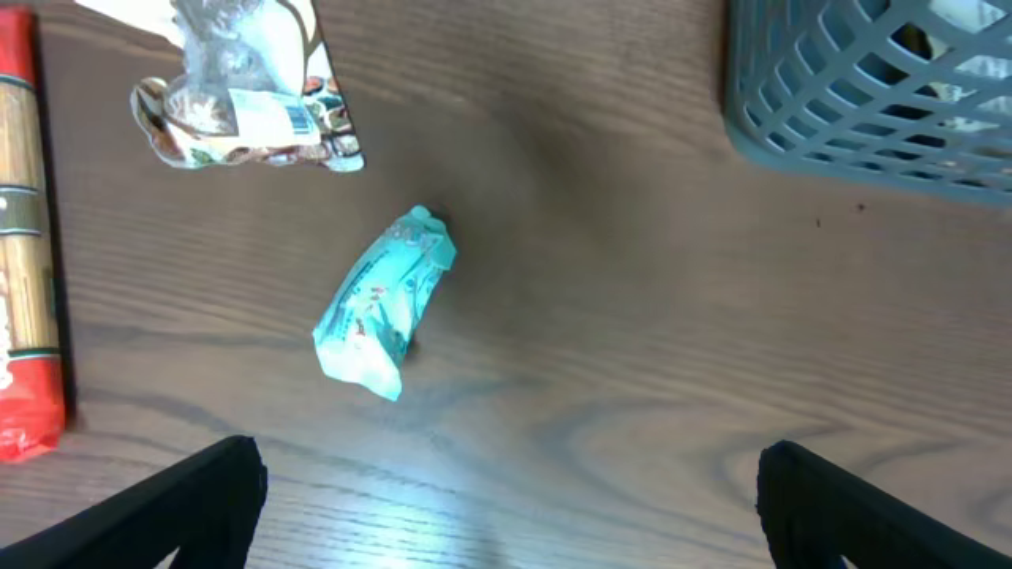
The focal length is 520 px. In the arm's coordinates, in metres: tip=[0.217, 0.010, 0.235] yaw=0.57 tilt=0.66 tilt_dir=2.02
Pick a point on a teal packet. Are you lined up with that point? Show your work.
Teal packet: pixel (370, 318)
Spot straight below the gripper: (471, 411)
Error right in the picture ~ -0.059 m
Error up in the picture ~ 0.052 m
Picture right, in the arm's axes = (cos(yaw), sin(yaw)) = (cos(0.57), sin(0.57)) = (0.842, 0.540)
Picture up, in the arm's axes = (-sin(yaw), cos(yaw)) = (-0.540, 0.842)
Move = error right * picture right + error up * picture up = -0.059 * (0.842, 0.540) + 0.052 * (-0.540, 0.842) = (-0.078, 0.012) m
Goal = tip + move = (0.217, 0.010) + (-0.078, 0.012) = (0.139, 0.022) m
Distance to move = sqrt((-0.078)**2 + 0.012**2) = 0.079 m
Lined up (within 0.02 m)? 0.079 >= 0.02, so no
